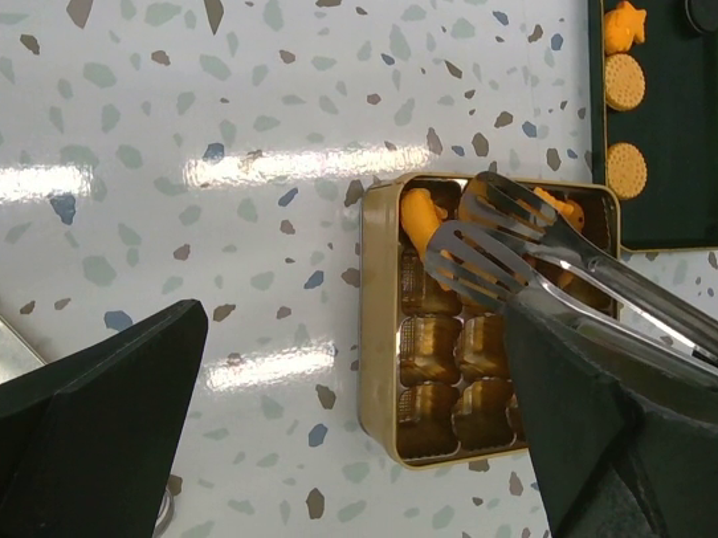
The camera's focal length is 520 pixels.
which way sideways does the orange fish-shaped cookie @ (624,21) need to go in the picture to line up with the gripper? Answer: Left
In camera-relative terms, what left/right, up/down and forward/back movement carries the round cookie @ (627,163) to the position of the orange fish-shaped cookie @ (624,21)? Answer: Left: 0 inches; up: 5 inches; back: 0 inches
